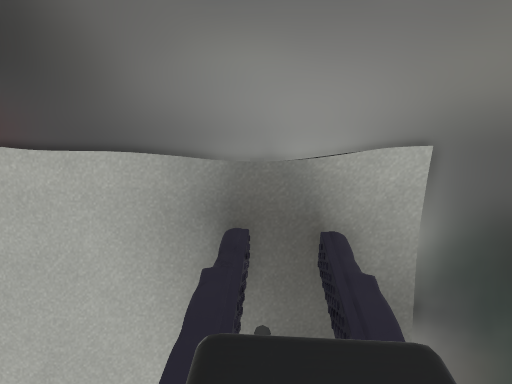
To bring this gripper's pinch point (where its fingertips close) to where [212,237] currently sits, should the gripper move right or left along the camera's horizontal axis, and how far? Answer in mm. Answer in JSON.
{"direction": "left", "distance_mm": 36}

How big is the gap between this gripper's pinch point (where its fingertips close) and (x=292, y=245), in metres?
0.032

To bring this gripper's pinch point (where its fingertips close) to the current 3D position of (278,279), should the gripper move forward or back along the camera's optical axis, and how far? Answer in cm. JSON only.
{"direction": "forward", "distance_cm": 3.2}

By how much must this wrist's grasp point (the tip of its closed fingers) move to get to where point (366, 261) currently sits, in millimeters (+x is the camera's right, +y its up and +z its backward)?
(46, -12, -30)

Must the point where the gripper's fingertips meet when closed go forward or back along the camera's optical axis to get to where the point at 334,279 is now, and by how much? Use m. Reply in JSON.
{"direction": "back", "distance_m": 0.042}

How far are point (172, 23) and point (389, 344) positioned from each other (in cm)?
20.0

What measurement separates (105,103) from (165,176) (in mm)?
54

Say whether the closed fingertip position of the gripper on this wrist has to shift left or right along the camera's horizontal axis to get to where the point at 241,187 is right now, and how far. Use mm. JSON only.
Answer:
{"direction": "left", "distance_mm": 21}

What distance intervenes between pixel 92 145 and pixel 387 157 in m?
0.161

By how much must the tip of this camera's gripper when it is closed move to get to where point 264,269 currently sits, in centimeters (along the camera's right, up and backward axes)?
(-0.8, -1.7, -3.2)

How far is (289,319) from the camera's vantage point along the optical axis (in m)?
0.199

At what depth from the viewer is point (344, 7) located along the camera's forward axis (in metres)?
0.195

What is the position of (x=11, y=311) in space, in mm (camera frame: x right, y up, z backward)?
(-138, -68, -207)

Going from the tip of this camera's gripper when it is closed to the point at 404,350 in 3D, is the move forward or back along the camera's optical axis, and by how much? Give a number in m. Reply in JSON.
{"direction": "back", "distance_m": 0.121}

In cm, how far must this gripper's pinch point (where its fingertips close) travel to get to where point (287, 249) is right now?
3.2

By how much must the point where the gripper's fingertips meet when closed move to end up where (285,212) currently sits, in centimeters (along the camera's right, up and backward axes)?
(0.3, 1.4, -3.1)

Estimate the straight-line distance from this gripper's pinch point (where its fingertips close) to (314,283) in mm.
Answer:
44

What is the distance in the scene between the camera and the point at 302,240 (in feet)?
0.644

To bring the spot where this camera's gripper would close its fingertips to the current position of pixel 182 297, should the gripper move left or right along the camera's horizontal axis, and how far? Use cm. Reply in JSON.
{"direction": "left", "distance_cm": 5.3}

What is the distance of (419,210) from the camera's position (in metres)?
0.191
